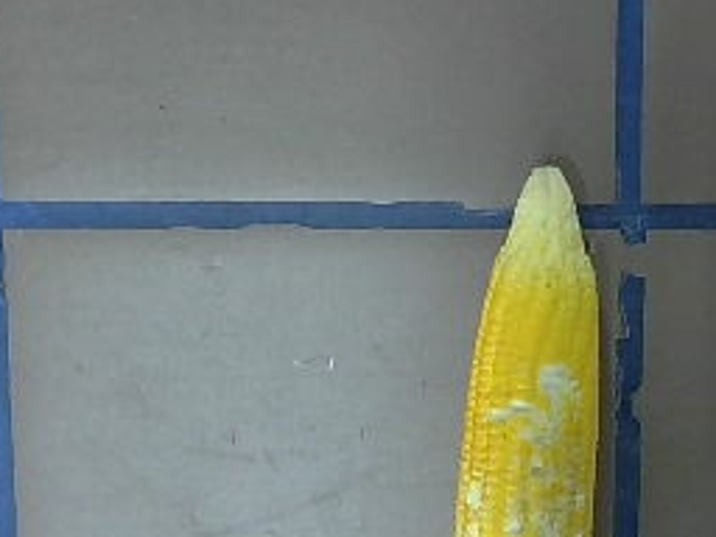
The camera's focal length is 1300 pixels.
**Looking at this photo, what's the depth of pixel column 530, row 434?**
Approximately 0.442m

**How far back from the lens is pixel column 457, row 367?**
Approximately 0.492m

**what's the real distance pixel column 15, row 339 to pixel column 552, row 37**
Approximately 0.230m

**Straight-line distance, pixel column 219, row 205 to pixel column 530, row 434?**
Approximately 0.144m

